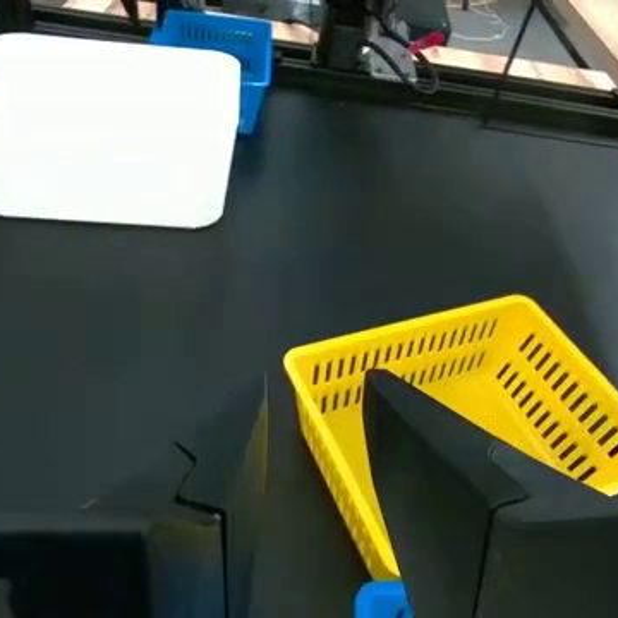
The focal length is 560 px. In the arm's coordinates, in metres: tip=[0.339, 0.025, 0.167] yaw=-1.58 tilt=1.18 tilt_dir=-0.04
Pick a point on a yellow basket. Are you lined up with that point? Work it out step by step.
Yellow basket: pixel (486, 354)
Spot straight below the gripper: below the image
Gap right in the image ≈ 0.128 m
Gap up in the image ≈ 0.157 m
Image right, in the arm's axes = (cos(yaw), sin(yaw)) = (cos(-1.58), sin(-1.58)) = (-0.009, -1.000)
Image up, in the arm's axes = (-sin(yaw), cos(yaw)) = (1.000, -0.009)
Move = gap right * image right + gap up * image up = 0.128 * (-0.009, -1.000) + 0.157 * (1.000, -0.009) = (0.156, -0.129) m
Goal = tip + move = (0.339, 0.025) + (0.156, -0.129) = (0.495, -0.104) m
Distance to move = sqrt(0.156^2 + (-0.129)^2) = 0.202 m
Lined up (within 0.02 m)? 0.202 >= 0.02, so no
